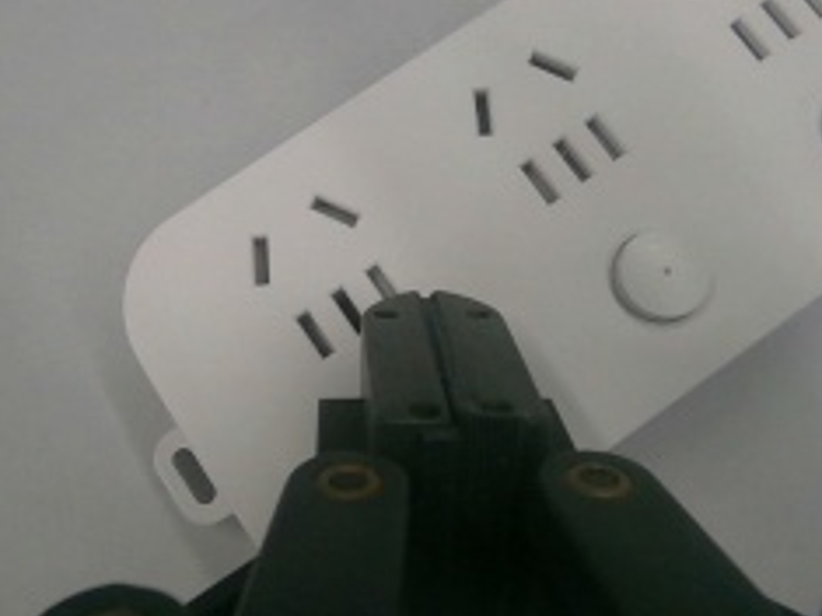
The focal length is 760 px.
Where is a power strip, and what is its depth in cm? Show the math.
Pixel: (673, 138)
Edges: (504, 4), (734, 356)
Apparent span = √((734 - 504)² + (356 - 4)²) = 420 px
Actual span ≈ 6.6 cm
Depth = focal length × actual span / apparent span = 760 × 6.6 / 420 = 11.9 cm
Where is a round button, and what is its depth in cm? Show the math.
Pixel: (659, 278)
Edges: (622, 245), (691, 314)
Apparent span = √((691 - 622)² + (314 - 245)²) = 98 px
Actual span ≈ 1.4 cm
Depth = focal length × actual span / apparent span = 760 × 1.4 / 98 = 10.9 cm
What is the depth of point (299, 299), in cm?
11.6
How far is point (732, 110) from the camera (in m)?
0.119
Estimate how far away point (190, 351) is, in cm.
11.5
